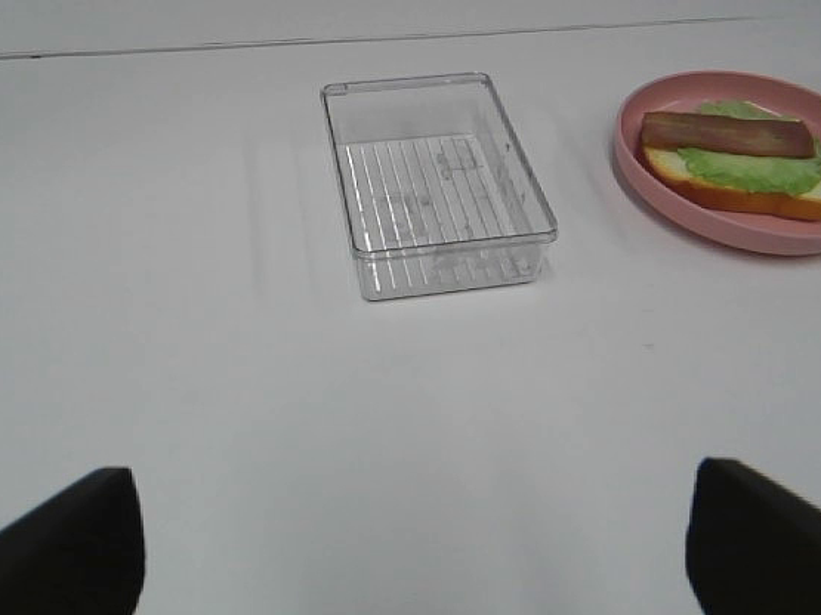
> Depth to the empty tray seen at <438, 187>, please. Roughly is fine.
56 centimeters
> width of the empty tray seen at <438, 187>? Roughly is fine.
14 centimeters
